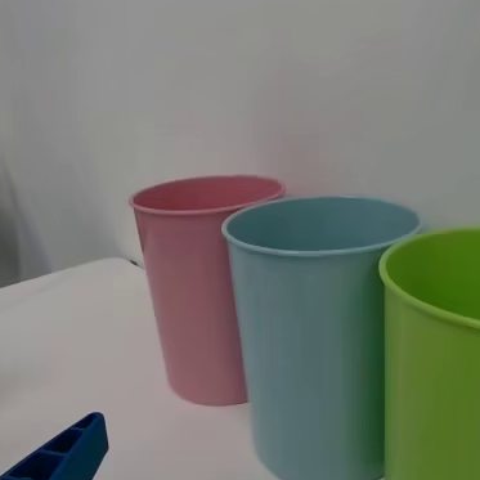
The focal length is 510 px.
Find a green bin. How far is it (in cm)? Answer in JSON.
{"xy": [456, 324], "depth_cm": 25.2}
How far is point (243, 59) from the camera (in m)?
0.57
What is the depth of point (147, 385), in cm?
60.0
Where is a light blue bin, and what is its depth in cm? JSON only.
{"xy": [310, 296], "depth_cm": 36.0}
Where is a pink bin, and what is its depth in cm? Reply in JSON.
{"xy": [185, 254], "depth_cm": 48.5}
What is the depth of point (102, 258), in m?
1.11
